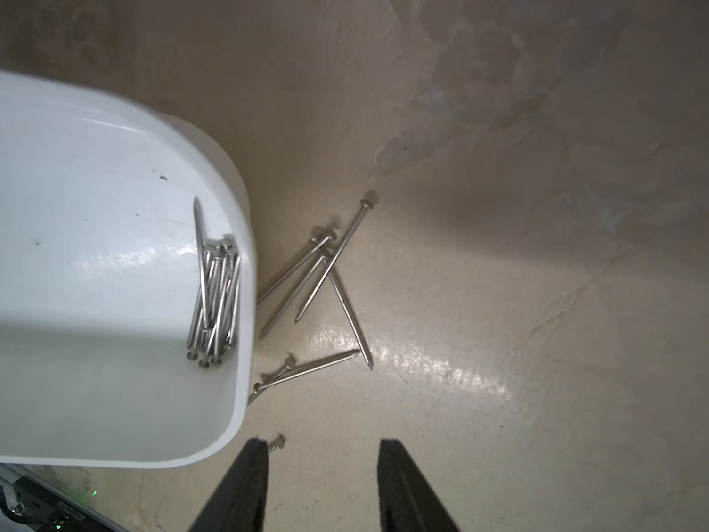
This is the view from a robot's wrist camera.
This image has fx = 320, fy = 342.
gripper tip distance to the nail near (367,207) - 10.4 centimetres
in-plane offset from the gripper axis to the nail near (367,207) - right by 2.0 centimetres; up by 4.9 centimetres
